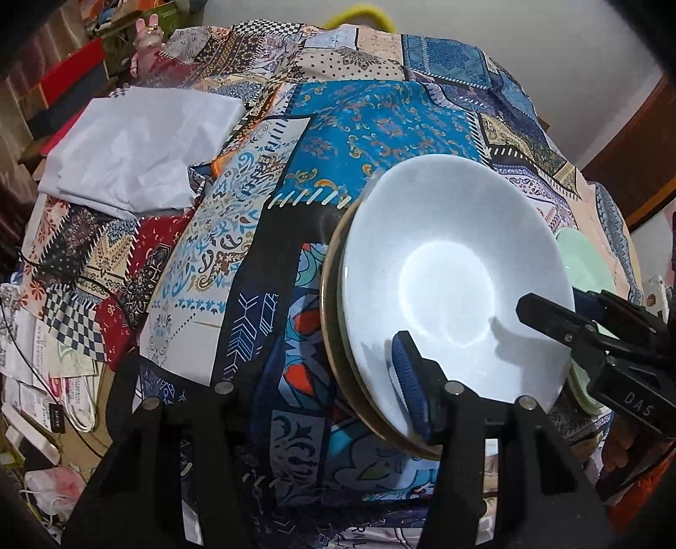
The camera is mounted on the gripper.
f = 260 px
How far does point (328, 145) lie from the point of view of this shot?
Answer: The depth is 0.185m.
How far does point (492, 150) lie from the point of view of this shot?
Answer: The depth is 0.265m.
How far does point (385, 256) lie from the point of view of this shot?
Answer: The depth is 0.128m.
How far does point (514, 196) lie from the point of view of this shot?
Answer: The depth is 0.125m.
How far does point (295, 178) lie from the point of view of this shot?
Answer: The depth is 0.181m.
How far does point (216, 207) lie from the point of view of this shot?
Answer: The depth is 0.207m.
